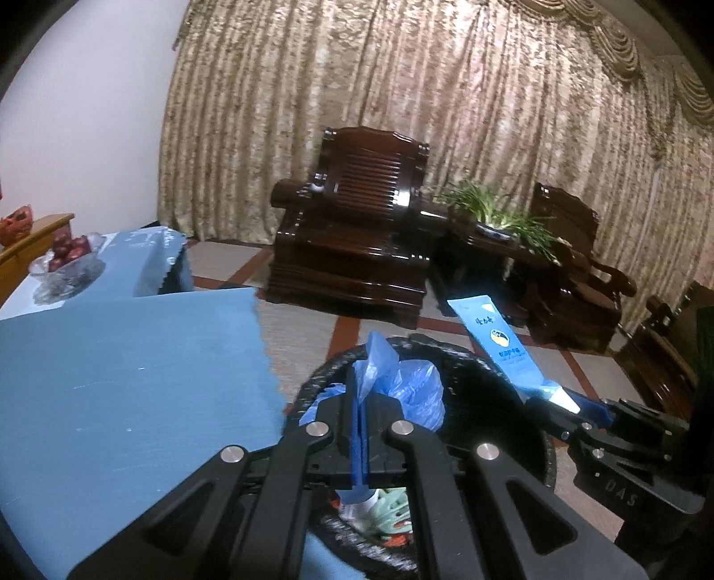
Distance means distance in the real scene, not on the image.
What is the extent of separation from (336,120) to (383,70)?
515 millimetres

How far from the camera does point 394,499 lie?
0.357m

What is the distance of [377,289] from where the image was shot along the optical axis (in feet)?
4.318

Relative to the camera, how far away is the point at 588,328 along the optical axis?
52.91 inches

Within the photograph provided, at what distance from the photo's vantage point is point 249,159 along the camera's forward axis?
5.914 feet

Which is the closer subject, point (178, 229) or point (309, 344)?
point (309, 344)

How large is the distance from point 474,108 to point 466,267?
1.200m

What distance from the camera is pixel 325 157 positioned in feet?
5.226

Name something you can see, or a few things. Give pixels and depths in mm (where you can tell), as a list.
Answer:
- black-lined trash bin (491, 379): 376 mm
- blue cloth (112, 366)
- crumpled blue plastic bag (406, 388): 128 mm

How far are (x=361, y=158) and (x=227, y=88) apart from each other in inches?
51.47

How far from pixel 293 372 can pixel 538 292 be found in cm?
152.7

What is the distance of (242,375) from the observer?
349 mm

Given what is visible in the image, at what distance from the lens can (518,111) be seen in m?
1.386

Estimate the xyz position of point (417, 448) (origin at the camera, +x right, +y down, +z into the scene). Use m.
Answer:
(0.018, 0.042, 0.070)

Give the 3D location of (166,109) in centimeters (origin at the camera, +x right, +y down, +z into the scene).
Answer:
(-170.0, -172.7, 150.4)

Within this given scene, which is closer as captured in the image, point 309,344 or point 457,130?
point 309,344

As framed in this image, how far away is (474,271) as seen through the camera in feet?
4.869

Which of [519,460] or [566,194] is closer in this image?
[519,460]
